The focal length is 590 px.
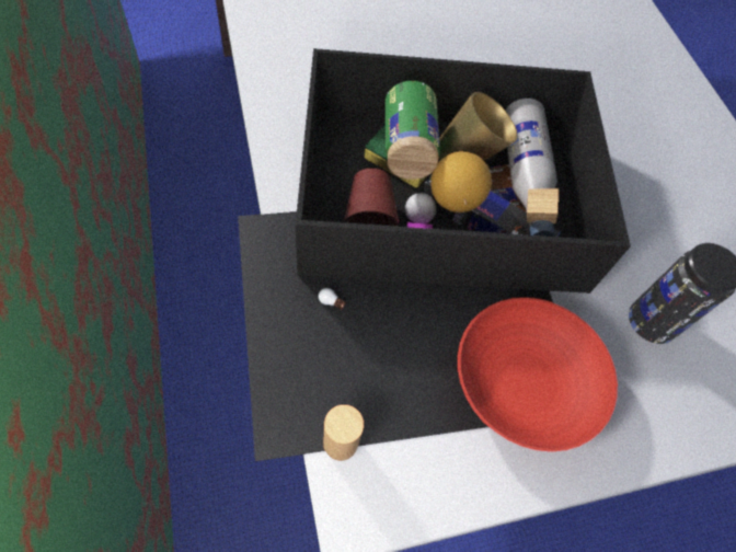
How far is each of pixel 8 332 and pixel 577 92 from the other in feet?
2.744

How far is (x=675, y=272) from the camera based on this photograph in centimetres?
69.3

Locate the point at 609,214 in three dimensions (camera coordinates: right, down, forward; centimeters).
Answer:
(30.7, -7.9, 75.6)

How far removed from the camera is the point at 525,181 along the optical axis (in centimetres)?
80.5

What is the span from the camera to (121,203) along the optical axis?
1.484 meters

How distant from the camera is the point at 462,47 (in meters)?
1.044

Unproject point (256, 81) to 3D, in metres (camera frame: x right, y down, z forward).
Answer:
(-0.180, -0.315, 0.963)

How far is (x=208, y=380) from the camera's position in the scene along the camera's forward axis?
165.2 centimetres

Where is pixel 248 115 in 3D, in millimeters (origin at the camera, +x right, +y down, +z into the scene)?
(-187, -250, 925)

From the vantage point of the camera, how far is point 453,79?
0.868m

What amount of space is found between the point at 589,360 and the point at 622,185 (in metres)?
0.327

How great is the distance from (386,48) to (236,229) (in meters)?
1.018

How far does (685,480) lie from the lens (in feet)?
5.320

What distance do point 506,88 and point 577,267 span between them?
30.2 cm

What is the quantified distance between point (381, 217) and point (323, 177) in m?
0.113

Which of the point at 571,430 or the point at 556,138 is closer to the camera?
the point at 571,430

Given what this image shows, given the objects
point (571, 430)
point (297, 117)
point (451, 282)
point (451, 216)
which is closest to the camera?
point (571, 430)

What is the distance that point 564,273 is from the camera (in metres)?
0.768

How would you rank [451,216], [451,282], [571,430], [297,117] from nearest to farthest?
1. [571,430]
2. [451,282]
3. [451,216]
4. [297,117]

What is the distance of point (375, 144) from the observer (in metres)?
0.875

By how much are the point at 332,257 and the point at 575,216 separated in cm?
37.1

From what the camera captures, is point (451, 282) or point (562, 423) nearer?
point (562, 423)
